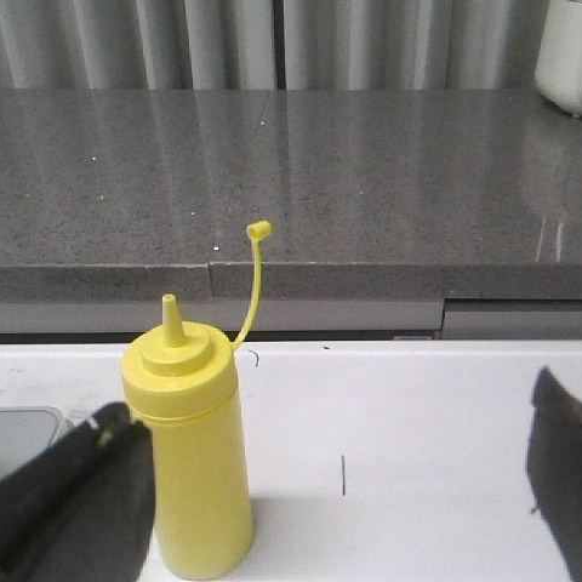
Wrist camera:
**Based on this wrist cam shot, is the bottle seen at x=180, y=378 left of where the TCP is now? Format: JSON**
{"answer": true}

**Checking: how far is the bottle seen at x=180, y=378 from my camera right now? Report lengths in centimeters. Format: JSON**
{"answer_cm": 31.3}

